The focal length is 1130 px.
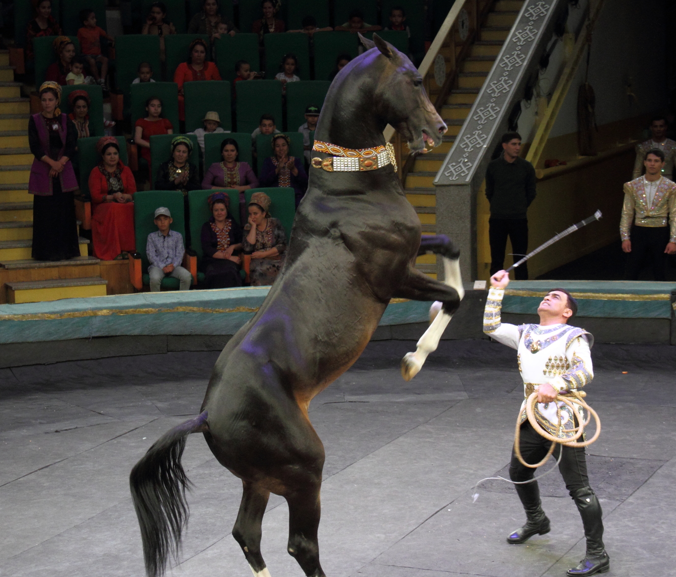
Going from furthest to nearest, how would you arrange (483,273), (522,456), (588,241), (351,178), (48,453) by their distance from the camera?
(588,241) > (483,273) > (48,453) > (522,456) > (351,178)

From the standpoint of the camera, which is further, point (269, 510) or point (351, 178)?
point (269, 510)

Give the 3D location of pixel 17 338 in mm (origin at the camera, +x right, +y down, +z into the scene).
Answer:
(-2581, 405, 9075)

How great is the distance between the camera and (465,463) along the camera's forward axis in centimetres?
713

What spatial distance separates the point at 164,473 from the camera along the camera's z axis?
4.81 meters

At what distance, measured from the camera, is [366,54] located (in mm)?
4662

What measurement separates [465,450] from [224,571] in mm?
2311

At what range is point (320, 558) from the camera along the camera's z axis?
225 inches

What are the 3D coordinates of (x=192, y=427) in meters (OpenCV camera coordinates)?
(-0.61, 0.58, 4.69)

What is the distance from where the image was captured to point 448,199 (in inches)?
437

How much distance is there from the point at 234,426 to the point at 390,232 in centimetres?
103

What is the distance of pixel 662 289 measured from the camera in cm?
951

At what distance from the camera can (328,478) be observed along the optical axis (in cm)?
697

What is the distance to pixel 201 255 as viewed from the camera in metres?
11.5

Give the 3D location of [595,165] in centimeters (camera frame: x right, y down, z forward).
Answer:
(341, -163, 1504)

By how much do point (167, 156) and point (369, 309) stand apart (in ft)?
25.0

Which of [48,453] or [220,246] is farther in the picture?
[220,246]

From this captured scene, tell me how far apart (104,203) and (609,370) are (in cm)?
529

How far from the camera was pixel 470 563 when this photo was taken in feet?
18.5

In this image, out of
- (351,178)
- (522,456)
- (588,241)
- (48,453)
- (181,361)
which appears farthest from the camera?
(588,241)

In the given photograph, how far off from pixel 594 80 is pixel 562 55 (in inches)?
56.4

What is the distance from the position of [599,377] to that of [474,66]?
6.43 m
